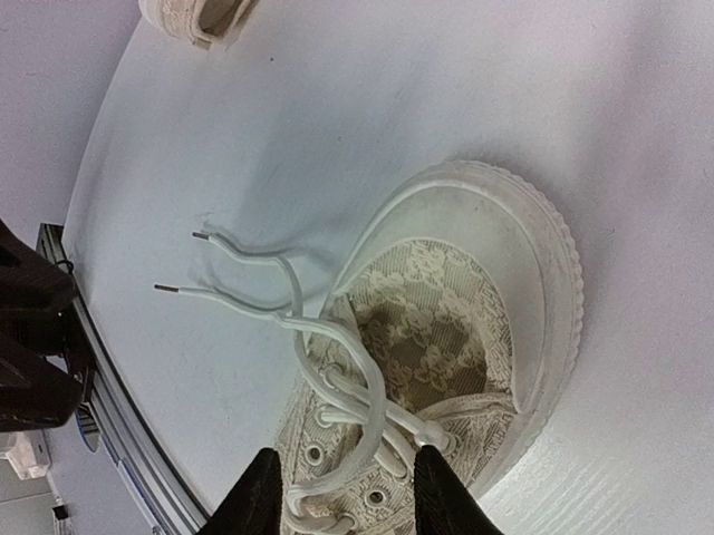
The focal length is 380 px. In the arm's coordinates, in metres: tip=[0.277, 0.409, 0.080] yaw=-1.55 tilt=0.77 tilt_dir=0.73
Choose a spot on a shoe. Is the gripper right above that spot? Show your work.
Shoe: at (442, 344)
Spot straight below the gripper: (397, 433)
Offset right in the image ≈ 0.008 m
Offset up in the image ≈ 0.027 m
Image right, in the arm's axes = (cos(yaw), sin(yaw)) = (cos(-1.55), sin(-1.55)) = (0.021, -1.000)
Image up, in the arm's axes = (-sin(yaw), cos(yaw)) = (1.000, 0.021)
Move = offset right × image right + offset up × image up = 0.008 × (0.021, -1.000) + 0.027 × (1.000, 0.021) = (0.027, -0.007) m
Target = tip + move = (0.277, 0.409) + (0.027, -0.007) = (0.304, 0.402) m
Distance to move = √(0.027² + (-0.007)²) = 0.028 m
Lined up (within 0.02 m)? 0.028 ≥ 0.02, so no
